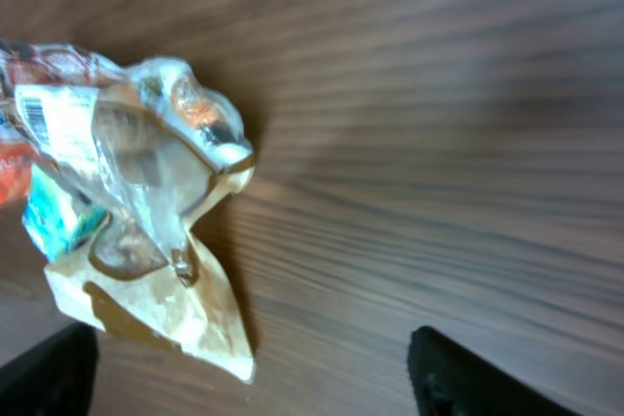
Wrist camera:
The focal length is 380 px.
Right or left: which way to slide the gripper toward the green packet at x=62, y=217? Reply in plain English.
Left!
How far must you still advance to be level with the green packet at x=62, y=217? Reply in plain English.
Estimated 147 millimetres.
